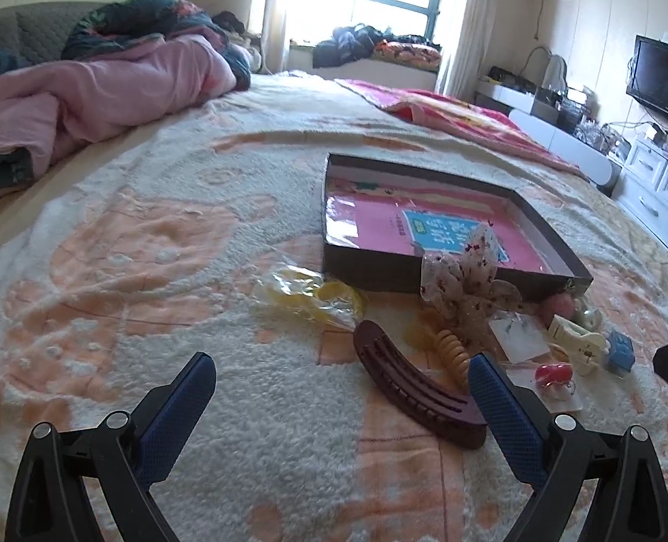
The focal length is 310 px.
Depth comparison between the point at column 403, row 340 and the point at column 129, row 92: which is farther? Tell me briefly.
The point at column 129, row 92 is the more distant one.

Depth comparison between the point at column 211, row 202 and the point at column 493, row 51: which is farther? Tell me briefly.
I'd go with the point at column 493, row 51.

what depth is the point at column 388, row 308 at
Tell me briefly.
Looks like 9.4 inches.

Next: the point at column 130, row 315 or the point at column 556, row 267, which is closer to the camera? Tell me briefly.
Looks like the point at column 130, row 315.

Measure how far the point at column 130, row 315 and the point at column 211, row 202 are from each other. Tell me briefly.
I'd say 7.6 inches.

